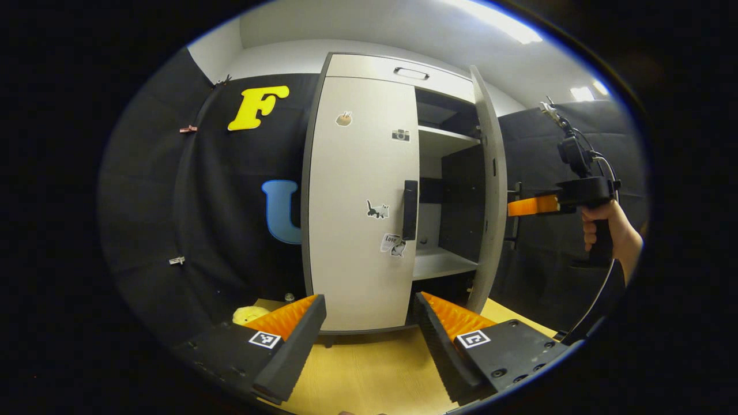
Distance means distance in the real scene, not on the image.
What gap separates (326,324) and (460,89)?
91.1 centimetres

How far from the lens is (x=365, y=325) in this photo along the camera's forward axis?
0.434 metres

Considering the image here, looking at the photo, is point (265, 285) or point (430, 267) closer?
point (430, 267)

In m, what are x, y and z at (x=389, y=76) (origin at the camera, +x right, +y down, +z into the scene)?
(0.063, -0.429, 0.388)

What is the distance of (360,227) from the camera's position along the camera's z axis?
0.403 metres

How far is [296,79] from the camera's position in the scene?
67.1 centimetres

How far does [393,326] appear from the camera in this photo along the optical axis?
44.8 centimetres

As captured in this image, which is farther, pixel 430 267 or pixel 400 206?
pixel 430 267

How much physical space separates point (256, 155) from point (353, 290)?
0.719 metres

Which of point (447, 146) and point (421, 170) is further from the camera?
point (421, 170)

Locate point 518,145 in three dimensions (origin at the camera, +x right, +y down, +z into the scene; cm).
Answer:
(68.8, -33.5, 58.2)

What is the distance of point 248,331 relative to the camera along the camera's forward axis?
0.208 ft

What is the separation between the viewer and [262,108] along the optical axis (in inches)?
25.58

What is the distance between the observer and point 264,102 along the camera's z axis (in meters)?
0.648

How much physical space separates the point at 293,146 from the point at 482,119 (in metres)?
0.719

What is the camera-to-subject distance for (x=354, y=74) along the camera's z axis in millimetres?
373

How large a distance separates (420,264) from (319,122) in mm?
548

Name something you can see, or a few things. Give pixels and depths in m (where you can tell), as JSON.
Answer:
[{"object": "yellow plush toy", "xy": [248, 314], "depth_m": 0.476}, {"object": "table", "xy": [369, 368]}, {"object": "black vertical handle", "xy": [410, 210], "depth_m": 0.383}]
